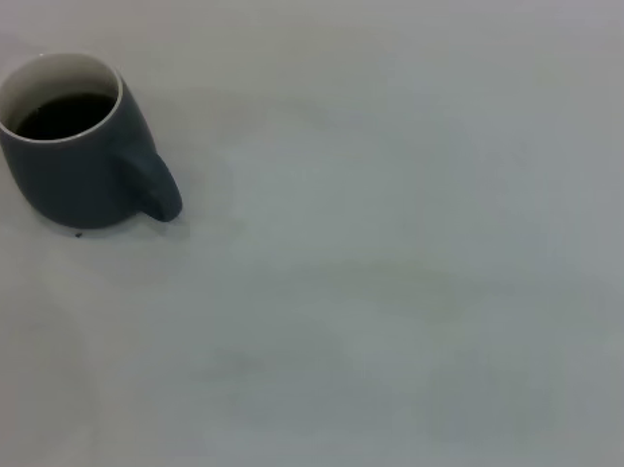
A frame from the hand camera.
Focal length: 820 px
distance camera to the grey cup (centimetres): 52.1
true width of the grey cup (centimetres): 9.6
